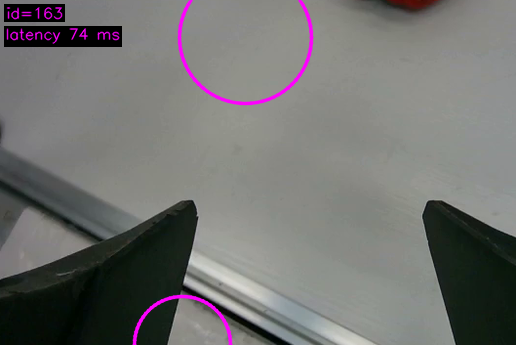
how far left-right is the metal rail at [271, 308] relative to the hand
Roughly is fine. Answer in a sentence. Measured sideways from the fingers, the position of the metal rail at [271, 308] is 4 centimetres left.
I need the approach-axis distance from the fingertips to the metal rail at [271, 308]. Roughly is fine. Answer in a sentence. The approach-axis offset between the TCP and the metal rail at [271, 308] is 5 centimetres.
